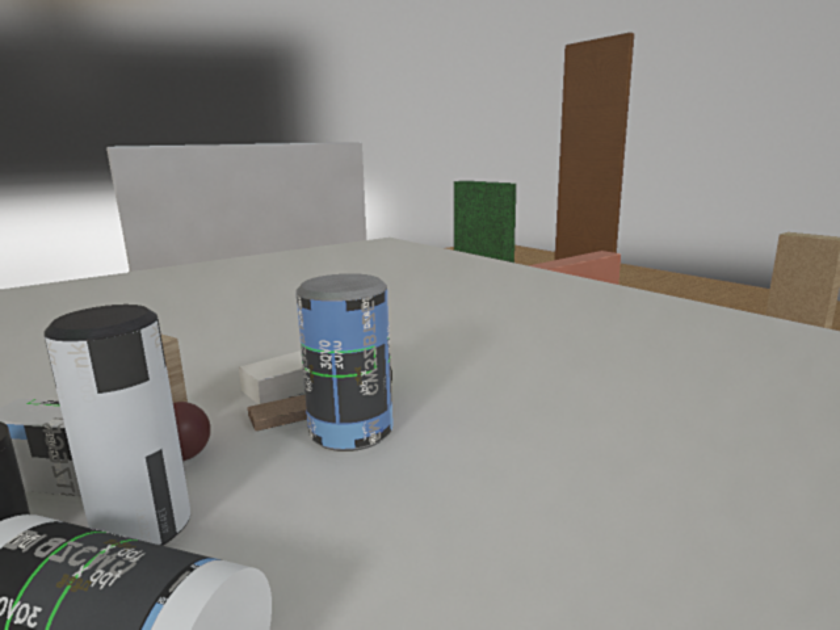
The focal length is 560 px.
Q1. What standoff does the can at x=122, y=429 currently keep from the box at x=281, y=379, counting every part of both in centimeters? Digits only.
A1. 13.7

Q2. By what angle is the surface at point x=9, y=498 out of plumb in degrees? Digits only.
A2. 1

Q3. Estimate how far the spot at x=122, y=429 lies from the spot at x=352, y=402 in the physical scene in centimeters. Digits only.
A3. 15.2

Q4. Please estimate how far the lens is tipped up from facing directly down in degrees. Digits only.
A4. 73

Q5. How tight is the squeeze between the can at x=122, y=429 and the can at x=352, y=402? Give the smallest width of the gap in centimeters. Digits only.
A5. 9.9

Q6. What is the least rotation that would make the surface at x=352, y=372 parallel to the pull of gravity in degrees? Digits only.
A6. 0

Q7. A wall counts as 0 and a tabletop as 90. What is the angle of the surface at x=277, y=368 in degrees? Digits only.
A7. 89

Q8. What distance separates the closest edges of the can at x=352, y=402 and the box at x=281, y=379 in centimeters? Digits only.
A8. 5.8

